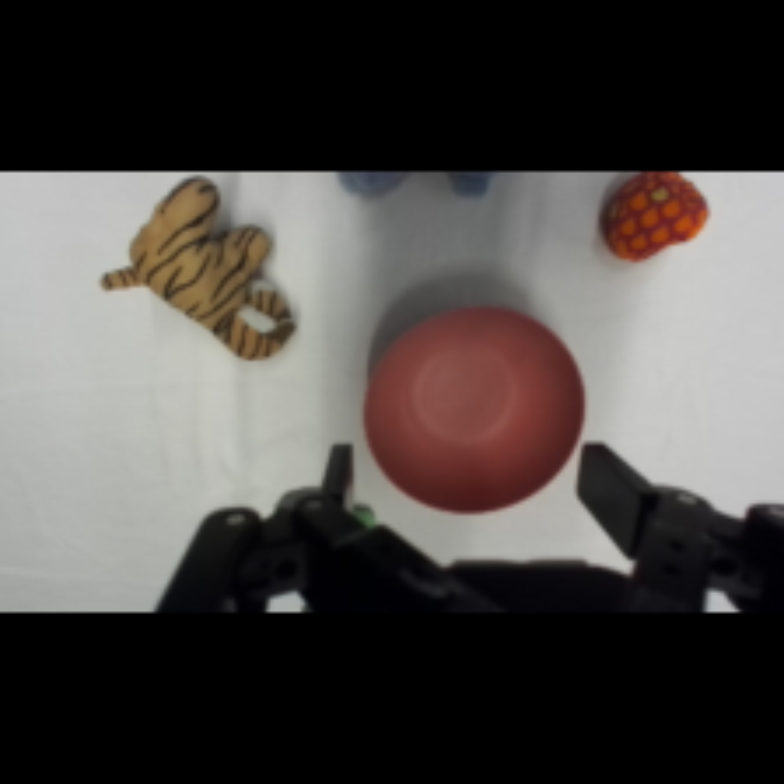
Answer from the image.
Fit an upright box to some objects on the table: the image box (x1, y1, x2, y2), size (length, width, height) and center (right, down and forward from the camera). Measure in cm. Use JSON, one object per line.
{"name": "tiger plush toy", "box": [102, 178, 294, 360], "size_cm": [11.8, 10.1, 7.3], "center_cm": [-12.6, -8.3, 33.3]}
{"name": "red bowl", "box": [364, 308, 584, 514], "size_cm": [17.0, 17.0, 5.4], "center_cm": [6.6, 1.7, 36.9]}

